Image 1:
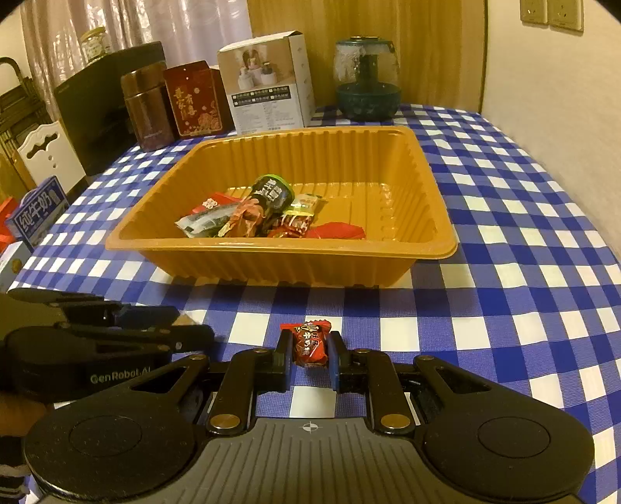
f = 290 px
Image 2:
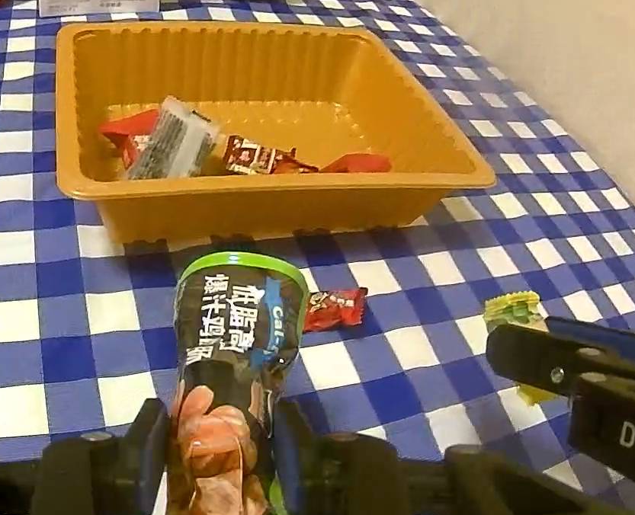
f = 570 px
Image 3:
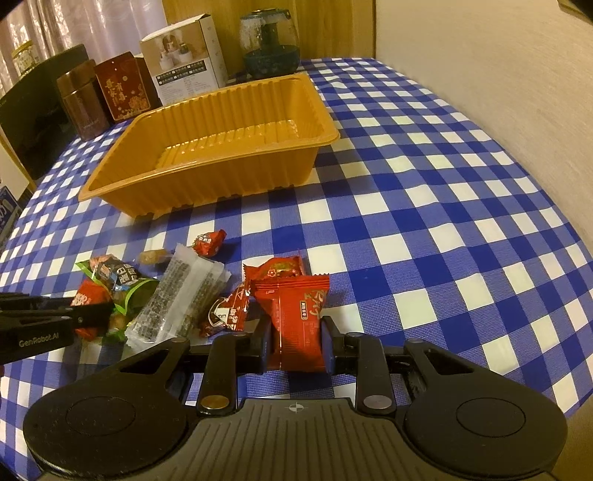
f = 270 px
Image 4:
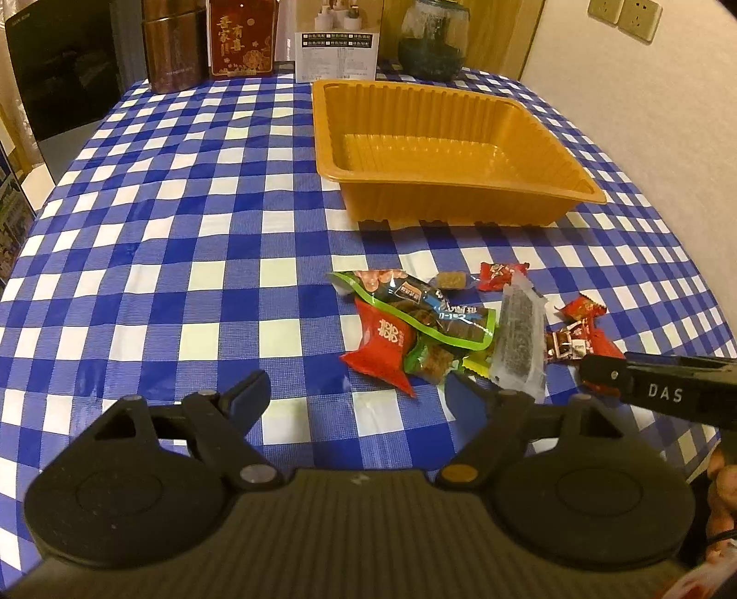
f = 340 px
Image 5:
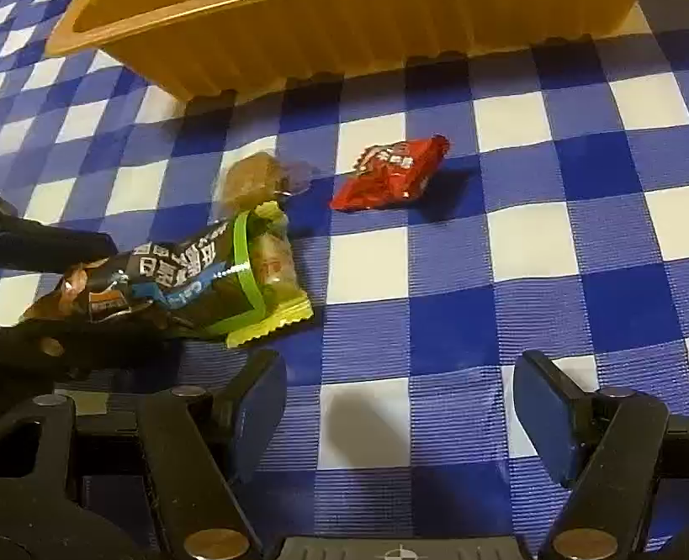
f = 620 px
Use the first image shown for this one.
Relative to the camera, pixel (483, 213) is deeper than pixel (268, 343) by 7.4 cm.
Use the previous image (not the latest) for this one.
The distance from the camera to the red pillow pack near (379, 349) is 18.9 cm.
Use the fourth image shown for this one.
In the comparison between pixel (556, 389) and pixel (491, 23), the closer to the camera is pixel (556, 389).
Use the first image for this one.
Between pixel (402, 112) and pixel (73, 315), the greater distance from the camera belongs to pixel (402, 112).
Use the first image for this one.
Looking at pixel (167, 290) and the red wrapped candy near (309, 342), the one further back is pixel (167, 290).
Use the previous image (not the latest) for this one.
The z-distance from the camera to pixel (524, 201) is 27.1 cm.
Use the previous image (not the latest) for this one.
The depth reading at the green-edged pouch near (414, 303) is 21.1 cm.
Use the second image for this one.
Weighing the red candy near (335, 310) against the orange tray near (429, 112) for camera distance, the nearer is the red candy.
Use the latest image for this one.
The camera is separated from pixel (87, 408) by 21.4 cm.
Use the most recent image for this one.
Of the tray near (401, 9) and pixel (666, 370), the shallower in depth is pixel (666, 370).
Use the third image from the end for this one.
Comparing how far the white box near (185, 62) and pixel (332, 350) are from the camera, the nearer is pixel (332, 350).
